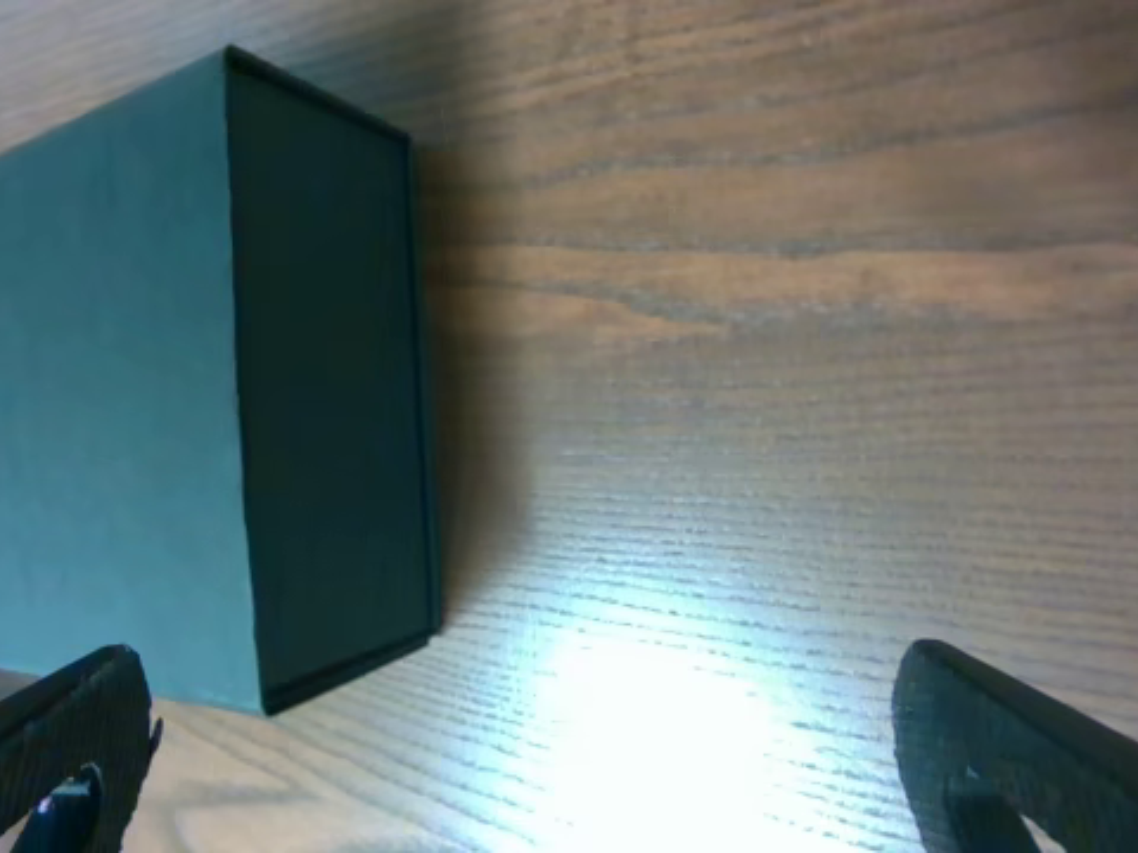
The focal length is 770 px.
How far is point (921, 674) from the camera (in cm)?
8.9
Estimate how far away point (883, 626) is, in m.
0.201
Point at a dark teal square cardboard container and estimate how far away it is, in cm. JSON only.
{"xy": [162, 425], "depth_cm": 21.8}
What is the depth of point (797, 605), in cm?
21.2
